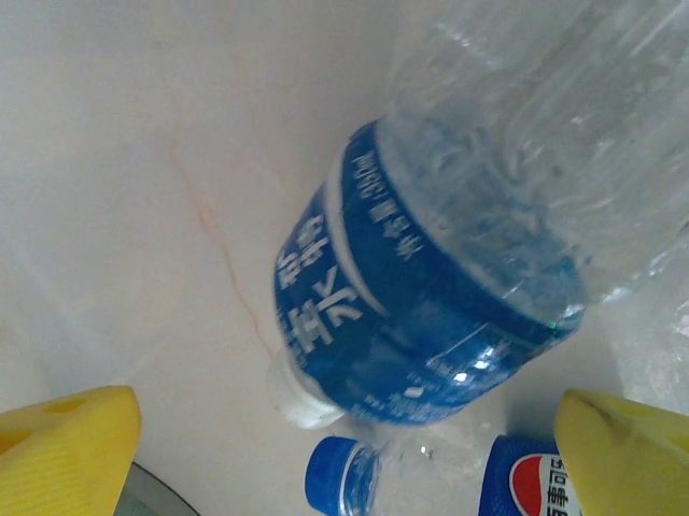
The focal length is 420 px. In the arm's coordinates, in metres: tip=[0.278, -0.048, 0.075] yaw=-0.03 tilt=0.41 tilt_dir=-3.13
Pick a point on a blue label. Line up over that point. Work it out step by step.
Blue label: at (401, 338)
Where the gripper would land: (348, 409)
Gap right in the image ≈ 0.010 m
Gap up in the image ≈ 0.024 m
Image right, in the arm's axes = (cos(yaw), sin(yaw)) = (cos(-0.03), sin(-0.03)) = (1.000, -0.030)
Image up, in the arm's axes = (-sin(yaw), cos(yaw)) = (0.030, 1.000)
Move = gap right · image right + gap up · image up = 0.010 · (1.000, -0.030) + 0.024 · (0.030, 1.000) = (0.011, 0.024) m
New position = tip + move = (0.278, -0.048) + (0.011, 0.024) = (0.289, -0.024) m
Distance to move = √(0.011² + 0.024²) = 0.026 m
Lined up before the move (within 0.02 m)? 0.026 ≥ 0.02, so no
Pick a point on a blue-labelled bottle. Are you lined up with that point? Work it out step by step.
Blue-labelled bottle: at (565, 180)
Where the gripper would land: (348, 409)
Gap right in the image ≈ 0.035 m
Gap up in the image ≈ 0.041 m
Image right, in the arm's axes = (cos(yaw), sin(yaw)) = (cos(-0.03), sin(-0.03)) = (1.000, -0.030)
Image up, in the arm's axes = (-sin(yaw), cos(yaw)) = (0.030, 1.000)
Move = gap right · image right + gap up · image up = 0.035 · (1.000, -0.030) + 0.041 · (0.030, 1.000) = (0.036, 0.040) m
New position = tip + move = (0.278, -0.048) + (0.036, 0.040) = (0.314, -0.008) m
Distance to move = √(0.036² + 0.040²) = 0.054 m
Lined up (within 0.02 m)? 0.054 ≥ 0.02, so no
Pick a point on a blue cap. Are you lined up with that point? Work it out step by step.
Blue cap: at (326, 468)
Where the gripper would land: (348, 409)
Gap right in the image ≈ -0.024 m
Gap up in the image ≈ -0.078 m
Image right, in the arm's axes = (cos(yaw), sin(yaw)) = (cos(-0.03), sin(-0.03)) = (1.000, -0.030)
Image up, in the arm's axes = (-sin(yaw), cos(yaw)) = (0.030, 1.000)
Move = gap right · image right + gap up · image up = -0.024 · (1.000, -0.030) + (-0.078) · (0.030, 1.000) = (-0.026, -0.077) m
New position = tip + move = (0.278, -0.048) + (-0.026, -0.077) = (0.252, -0.125) m
Distance to move = √((-0.026)² + (-0.077)²) = 0.081 m
Lined up (within 0.02 m)? 0.081 ≥ 0.02, so no
